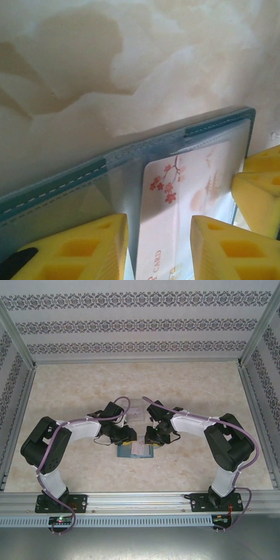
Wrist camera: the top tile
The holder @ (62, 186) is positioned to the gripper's left.
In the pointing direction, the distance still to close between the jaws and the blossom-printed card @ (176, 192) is 1 centimeter.
